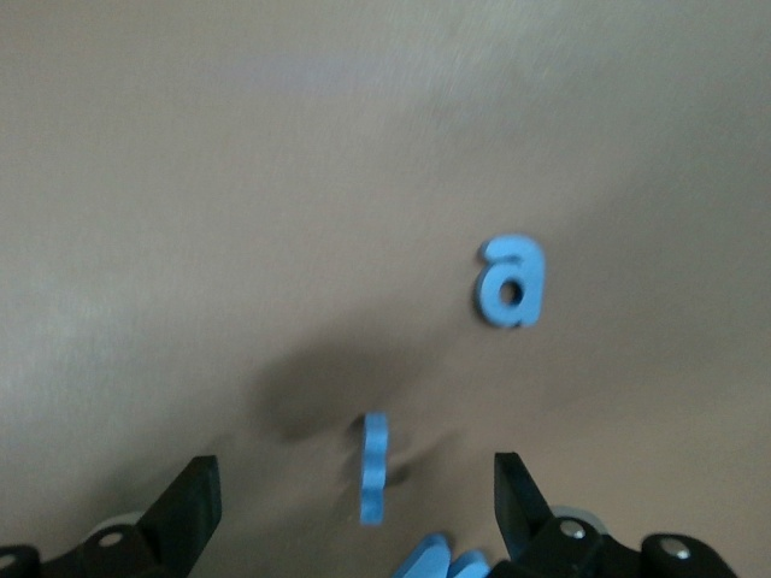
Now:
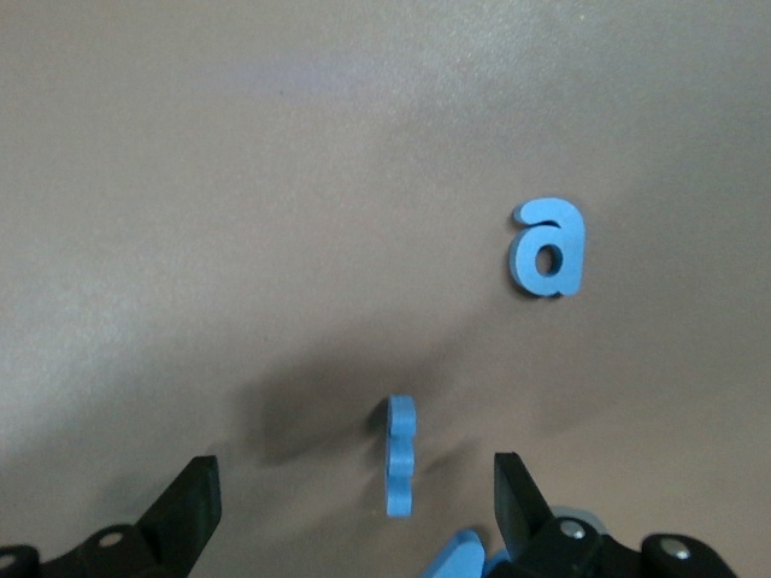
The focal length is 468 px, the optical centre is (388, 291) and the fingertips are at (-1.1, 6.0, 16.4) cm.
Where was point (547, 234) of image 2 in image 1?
[510, 269]
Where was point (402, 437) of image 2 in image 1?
[375, 454]
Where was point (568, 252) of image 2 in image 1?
[529, 285]
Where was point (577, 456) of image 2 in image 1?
[537, 466]
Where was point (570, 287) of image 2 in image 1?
[530, 317]
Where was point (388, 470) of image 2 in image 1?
[362, 482]
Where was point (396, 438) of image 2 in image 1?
[370, 454]
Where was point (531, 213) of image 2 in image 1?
[497, 249]
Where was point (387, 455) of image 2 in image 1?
[361, 469]
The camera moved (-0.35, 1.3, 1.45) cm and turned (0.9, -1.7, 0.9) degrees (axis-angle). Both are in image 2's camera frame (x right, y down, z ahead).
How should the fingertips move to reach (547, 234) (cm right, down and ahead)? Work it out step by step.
Match in image 1: (510, 269)
Lens distortion: small
Corrected for the turn = (510, 269) rotated by (-0.9, 1.7, -0.9) degrees = (525, 274)
Shift in y = 274 - 234 = 40 px
Pixels from centre = 274 - 291 = -17 px
Depth = (focal length · move down - pixels from centre · move ahead) / shift = (468 · 1.3 - (-17) · 1.45) / 40 = (608.4 - (-24.65)) / 40 = 633.05 / 40 = 15.8 cm
Right of the camera = (x - centre x) · depth / focal length = (547 - 388) · 15.8 / 468 = 5.4 cm
Down from the camera = (y - centre y) · depth / focal length = (234 - 291) · 15.8 / 468 = -1.9 cm
Offset = (right, down, depth) - fingertips = (5.4, -1.9, 15.8) - (-1.1, 6.0, 16.4) = (6.5, -7.9, -0.6) cm
Would closing now pinch that exact spot? no
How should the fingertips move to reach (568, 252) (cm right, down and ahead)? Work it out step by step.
Match in image 1: (529, 285)
Lens distortion: small
Corrected for the turn = (529, 285) rotated by (-0.9, 1.7, -0.9) degrees = (544, 290)
Shift in y = 290 - 252 = 38 px
Pixels from centre = 290 - 291 = -1 px
Depth = (focal length · move down - pixels from centre · move ahead) / shift = (468 · 1.3 - (-1) · 1.45) / 38 = (608.4 - (-1.45)) / 38 = 609.85 / 38 = 16.0 cm
Right of the camera = (x - centre x) · depth / focal length = (568 - 388) · 16.0 / 468 = 6.2 cm
Down from the camera = (y - centre y) · depth / focal length = (252 - 291) · 16.0 / 468 = -1.3 cm
Offset = (right, down, depth) - fingertips = (6.2, -1.3, 16.0) - (-1.1, 6.0, 16.4) = (7.3, -7.3, -0.4) cm
Would closing now pinch that exact spot? no
